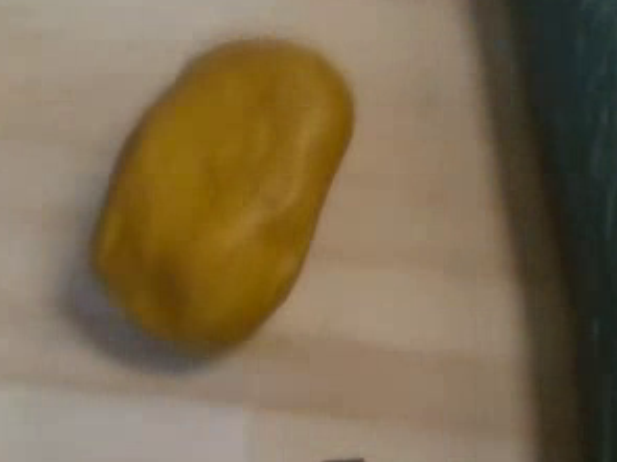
### Say which is nearer to the lens: the surface at <348, 178> or the potato at <220, 189>.
the potato at <220, 189>

### Tell me the distance from the viewpoint to the surface at <298, 442>. Measure in mm.
approx. 361 millimetres

### Does the surface at <329, 362> sit beyond the 880 millimetres mark from the camera?
nope

### For this image, determine the depth of the surface at <605, 116>. Measure in mm.
approx. 365 millimetres

### Quick one: depth of the surface at <567, 235>? Measure in mm.
approx. 368 millimetres

### Give the depth of the surface at <15, 427> relative to the camera. Measure in mm.
approx. 360 millimetres

### What's the distance between the surface at <567, 235> and the surface at <15, 427>? Measure in mm.
approx. 166 millimetres

